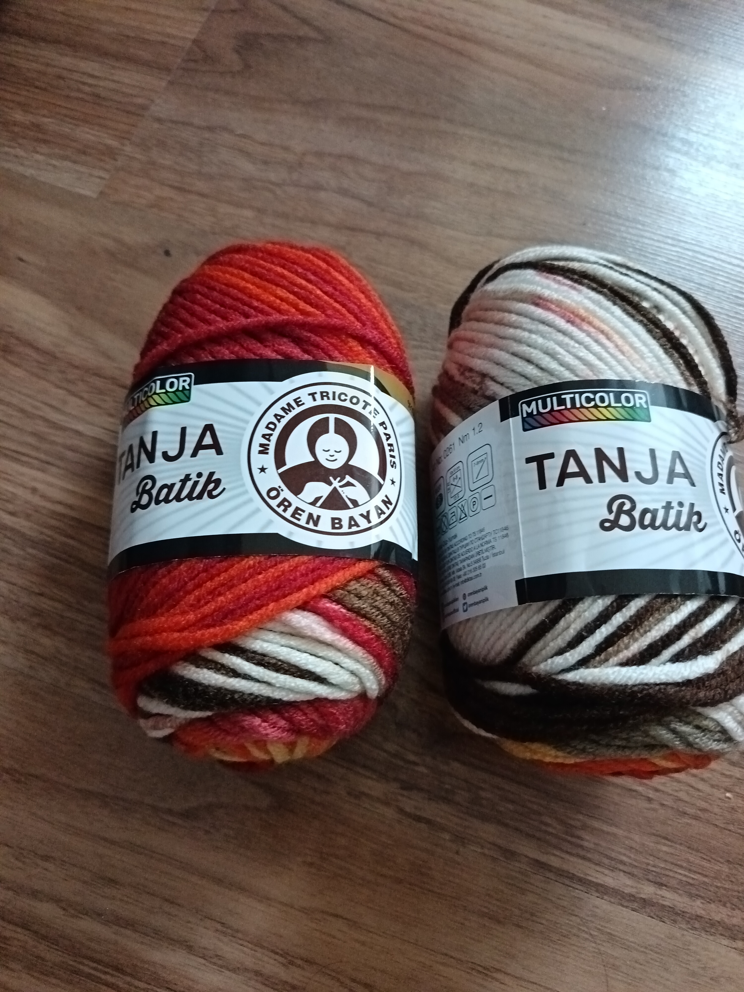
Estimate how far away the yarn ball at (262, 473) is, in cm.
21.3
